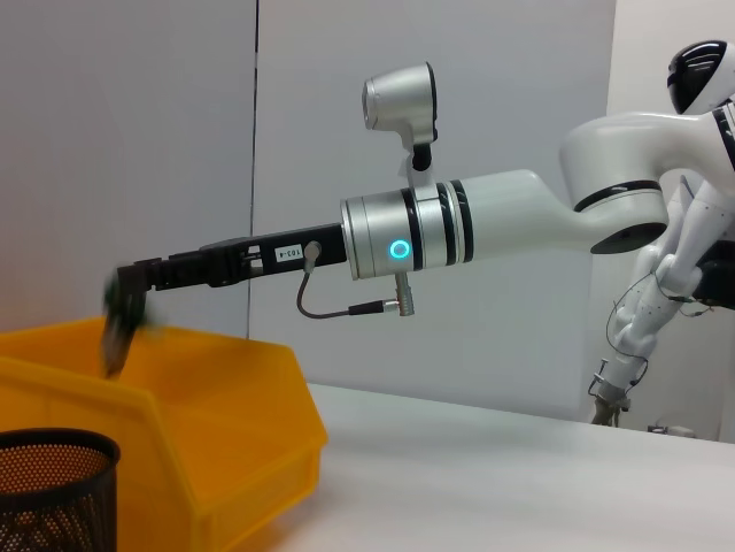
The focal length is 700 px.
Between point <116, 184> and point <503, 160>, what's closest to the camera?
Point <116, 184>.
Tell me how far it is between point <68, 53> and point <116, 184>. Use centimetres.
Approx. 11.6 cm.
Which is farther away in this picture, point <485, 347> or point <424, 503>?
Point <485, 347>.
